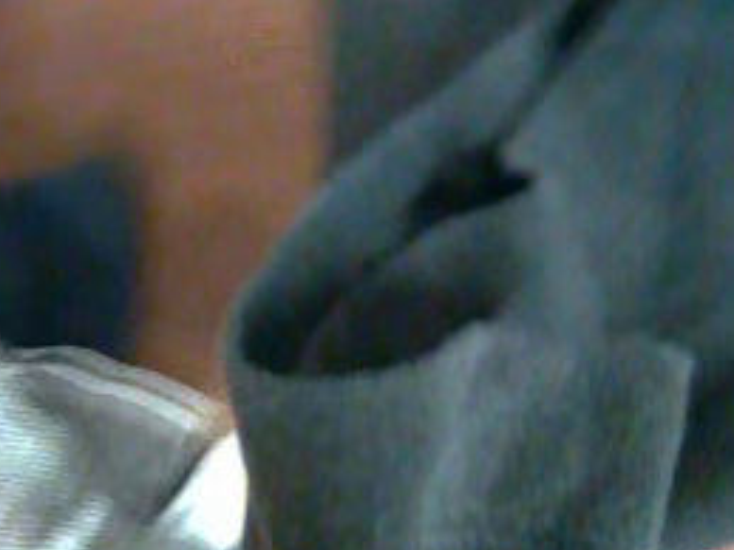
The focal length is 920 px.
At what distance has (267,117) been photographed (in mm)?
328

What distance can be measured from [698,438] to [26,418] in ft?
0.696

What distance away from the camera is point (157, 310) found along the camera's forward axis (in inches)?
12.71

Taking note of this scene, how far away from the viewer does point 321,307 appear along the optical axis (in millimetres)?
317

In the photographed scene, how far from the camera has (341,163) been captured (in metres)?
0.324

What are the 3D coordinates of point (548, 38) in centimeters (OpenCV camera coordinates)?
(6.4, -8.3, 32.8)

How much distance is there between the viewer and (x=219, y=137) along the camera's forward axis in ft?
1.077

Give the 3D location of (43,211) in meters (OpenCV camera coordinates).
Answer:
(-0.109, -0.021, 0.312)

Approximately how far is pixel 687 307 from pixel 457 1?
13.3 cm

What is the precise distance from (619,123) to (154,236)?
167mm

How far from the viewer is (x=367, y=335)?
0.312 metres

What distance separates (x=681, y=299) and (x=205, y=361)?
16.5 centimetres

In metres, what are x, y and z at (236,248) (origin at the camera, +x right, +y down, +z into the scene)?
(-0.046, -0.009, 0.324)

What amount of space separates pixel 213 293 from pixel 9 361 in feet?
0.245

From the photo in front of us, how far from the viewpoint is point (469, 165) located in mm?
324

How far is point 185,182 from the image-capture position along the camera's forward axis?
0.327 m

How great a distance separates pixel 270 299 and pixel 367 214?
4.4 centimetres

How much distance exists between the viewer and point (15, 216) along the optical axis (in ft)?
1.024
